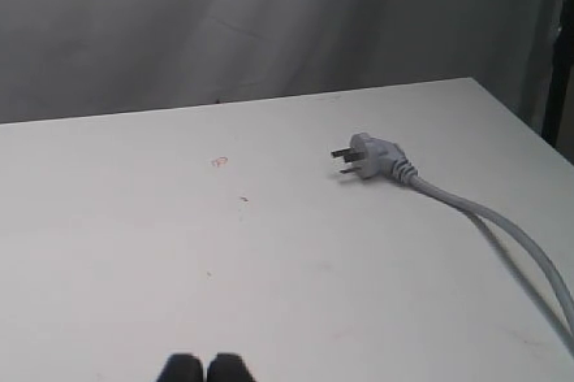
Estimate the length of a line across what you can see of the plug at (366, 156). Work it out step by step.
Actual size ≈ 6.0 cm
Edge pixels: (340, 149), (415, 169)
Size in pixels = √((415 - 340)² + (169 - 149)²) = 78 px
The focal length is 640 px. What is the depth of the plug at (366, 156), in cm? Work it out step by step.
Distance = focal length · actual size / size in pixels = 640 · 6.0 / 78 = 49.2 cm
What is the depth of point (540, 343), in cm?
35.9
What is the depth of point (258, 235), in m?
0.464
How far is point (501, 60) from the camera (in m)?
0.943
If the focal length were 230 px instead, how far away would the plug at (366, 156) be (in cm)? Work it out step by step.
Distance = focal length · actual size / size in pixels = 230 · 6.0 / 78 = 17.7 cm
